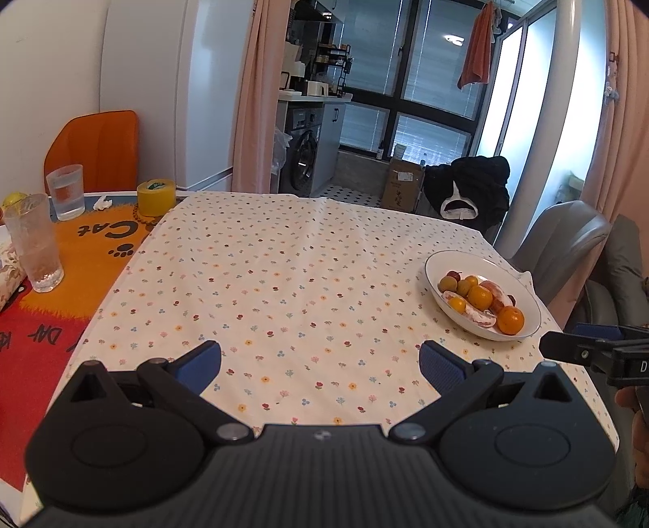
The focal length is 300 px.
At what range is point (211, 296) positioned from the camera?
359mm

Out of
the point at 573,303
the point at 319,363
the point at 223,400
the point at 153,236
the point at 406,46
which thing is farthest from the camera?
the point at 406,46

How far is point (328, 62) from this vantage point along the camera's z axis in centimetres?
236.8

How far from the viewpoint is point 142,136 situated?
0.902m

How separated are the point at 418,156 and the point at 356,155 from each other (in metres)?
0.618

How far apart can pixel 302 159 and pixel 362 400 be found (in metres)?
1.919

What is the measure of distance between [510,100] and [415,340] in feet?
6.655

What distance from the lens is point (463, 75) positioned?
176.0 cm

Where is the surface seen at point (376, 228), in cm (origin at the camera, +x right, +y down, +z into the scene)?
(10.8, -8.6, 59.4)

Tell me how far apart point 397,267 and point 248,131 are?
3.414 ft

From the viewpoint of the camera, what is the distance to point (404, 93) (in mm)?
2422

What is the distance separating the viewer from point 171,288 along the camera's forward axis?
0.350m

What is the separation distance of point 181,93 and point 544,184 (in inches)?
61.15

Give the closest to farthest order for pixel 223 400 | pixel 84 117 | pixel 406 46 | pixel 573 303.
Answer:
pixel 223 400 < pixel 84 117 < pixel 573 303 < pixel 406 46

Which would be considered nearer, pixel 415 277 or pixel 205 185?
pixel 415 277

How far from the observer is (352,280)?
437 mm

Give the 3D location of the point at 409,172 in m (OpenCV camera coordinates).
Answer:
(0.763, -0.866, 2.476)

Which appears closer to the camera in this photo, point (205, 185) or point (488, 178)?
point (205, 185)

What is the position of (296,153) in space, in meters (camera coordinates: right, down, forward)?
(-0.165, -0.755, 1.831)

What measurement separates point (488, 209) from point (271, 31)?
1256 millimetres

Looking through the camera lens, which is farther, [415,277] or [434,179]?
[434,179]

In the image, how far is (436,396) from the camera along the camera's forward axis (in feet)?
0.938

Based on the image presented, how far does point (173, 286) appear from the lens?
35.2 centimetres
